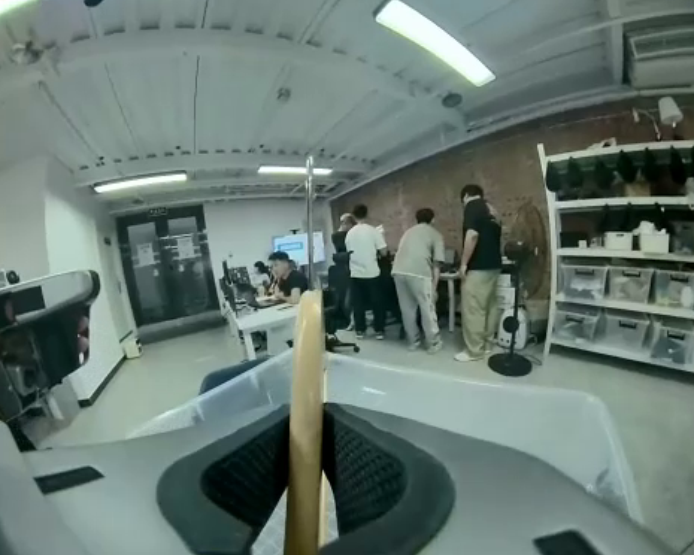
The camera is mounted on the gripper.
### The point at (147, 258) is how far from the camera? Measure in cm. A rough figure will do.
374 centimeters

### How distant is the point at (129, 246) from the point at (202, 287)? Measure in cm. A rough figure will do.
189 centimeters

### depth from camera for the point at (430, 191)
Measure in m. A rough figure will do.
3.49 meters

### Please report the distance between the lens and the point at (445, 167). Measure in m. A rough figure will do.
3.20 meters

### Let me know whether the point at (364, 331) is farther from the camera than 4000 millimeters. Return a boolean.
false

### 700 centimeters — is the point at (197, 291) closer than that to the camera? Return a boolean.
true

